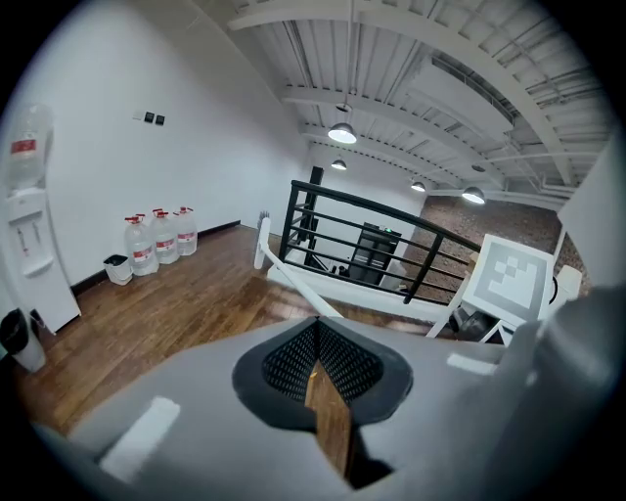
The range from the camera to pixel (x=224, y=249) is 1.7 metres.
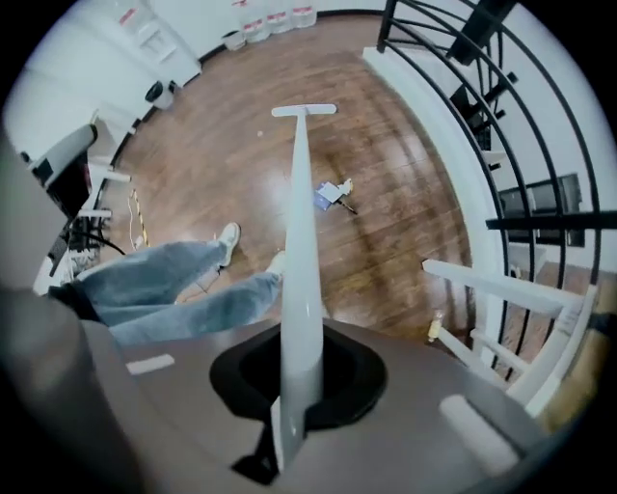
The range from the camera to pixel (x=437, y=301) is 0.7 metres.
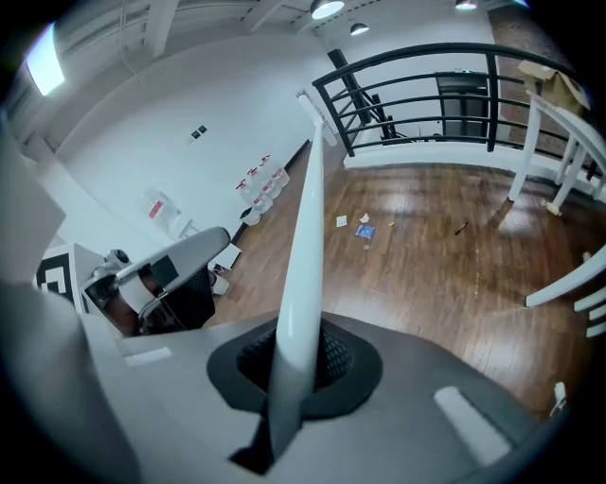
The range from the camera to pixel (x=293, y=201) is 1.7 metres.
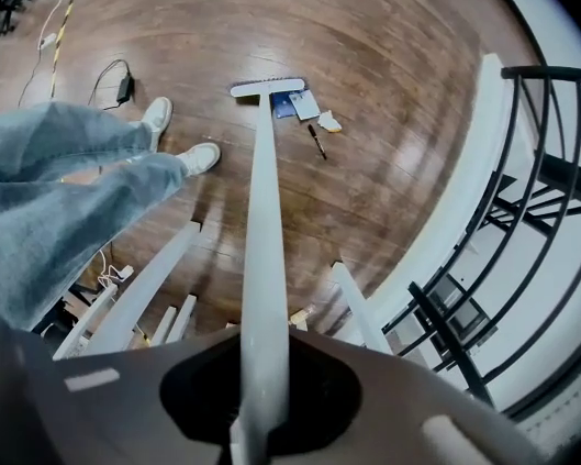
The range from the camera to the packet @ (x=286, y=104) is 0.5 metres.
